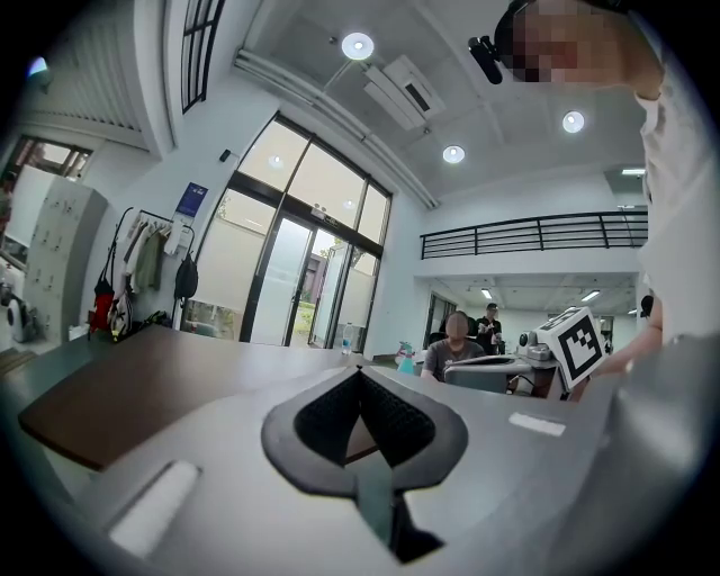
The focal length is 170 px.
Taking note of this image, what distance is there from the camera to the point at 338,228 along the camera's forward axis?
10.793 feet

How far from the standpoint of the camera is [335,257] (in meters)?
3.711

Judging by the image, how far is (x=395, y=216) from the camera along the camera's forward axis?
418.7 centimetres

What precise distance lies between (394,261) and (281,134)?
3665 millimetres

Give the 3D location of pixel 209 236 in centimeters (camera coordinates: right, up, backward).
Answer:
(-215.4, 68.4, -193.4)

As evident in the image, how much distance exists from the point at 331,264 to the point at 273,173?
2123 millimetres

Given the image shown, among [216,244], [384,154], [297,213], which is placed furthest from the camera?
[384,154]

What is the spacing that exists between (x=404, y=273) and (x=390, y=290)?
27.19 inches

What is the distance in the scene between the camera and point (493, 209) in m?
3.427

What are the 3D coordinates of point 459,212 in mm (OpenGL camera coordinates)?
(2778, 2014, -4135)

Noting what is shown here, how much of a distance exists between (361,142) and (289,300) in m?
3.705

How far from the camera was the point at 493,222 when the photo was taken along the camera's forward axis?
11.113 feet

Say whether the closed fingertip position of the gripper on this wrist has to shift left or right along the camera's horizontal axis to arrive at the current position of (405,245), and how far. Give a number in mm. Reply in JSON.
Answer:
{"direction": "right", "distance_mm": 1207}

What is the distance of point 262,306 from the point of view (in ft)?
8.161

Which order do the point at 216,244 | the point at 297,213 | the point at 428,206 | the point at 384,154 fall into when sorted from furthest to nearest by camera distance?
the point at 428,206 > the point at 384,154 > the point at 297,213 > the point at 216,244

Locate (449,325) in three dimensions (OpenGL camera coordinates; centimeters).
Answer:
(67.7, -31.3, -117.9)

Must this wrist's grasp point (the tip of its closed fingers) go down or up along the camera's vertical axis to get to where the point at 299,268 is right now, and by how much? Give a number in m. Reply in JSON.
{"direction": "up", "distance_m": 0.336}

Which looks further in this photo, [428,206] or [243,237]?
[428,206]

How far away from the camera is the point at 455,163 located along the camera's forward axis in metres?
3.588

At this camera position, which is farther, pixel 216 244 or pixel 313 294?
pixel 313 294

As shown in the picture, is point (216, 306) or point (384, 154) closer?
point (216, 306)

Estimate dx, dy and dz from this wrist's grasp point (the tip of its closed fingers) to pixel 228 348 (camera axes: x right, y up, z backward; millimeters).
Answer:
(-593, -234, -516)

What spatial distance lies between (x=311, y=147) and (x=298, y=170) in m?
0.690

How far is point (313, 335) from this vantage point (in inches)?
138.00

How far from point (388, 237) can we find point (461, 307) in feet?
16.490

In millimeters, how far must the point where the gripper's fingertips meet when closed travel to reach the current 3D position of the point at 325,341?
3307

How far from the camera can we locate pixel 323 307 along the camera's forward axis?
3.520 metres
